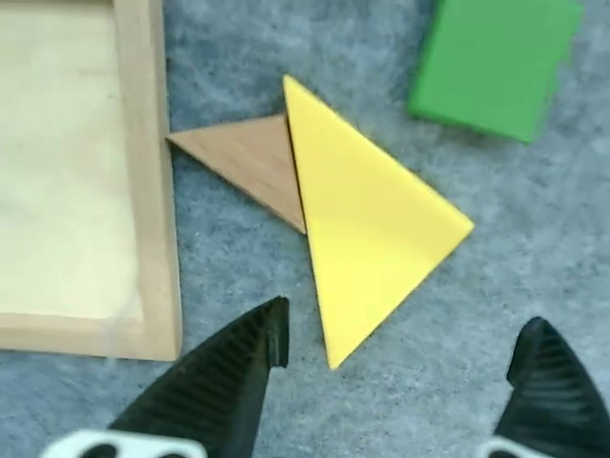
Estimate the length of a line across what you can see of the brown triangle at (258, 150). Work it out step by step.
Physical size: about 2.5 cm
Edge pixels: (235, 185), (284, 114)
Apparent size = sqrt((284 - 235)^2 + (185 - 114)^2) = 86 px
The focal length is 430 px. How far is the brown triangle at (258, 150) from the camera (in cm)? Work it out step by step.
Distance = focal length * physical size / apparent size = 430 * 2.5 / 86 = 12.5 cm
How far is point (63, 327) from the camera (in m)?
0.145
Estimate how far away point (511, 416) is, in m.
0.081
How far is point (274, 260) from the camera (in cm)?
14.2
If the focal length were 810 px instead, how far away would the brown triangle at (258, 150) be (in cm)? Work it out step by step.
Distance = focal length * physical size / apparent size = 810 * 2.5 / 86 = 23.5 cm
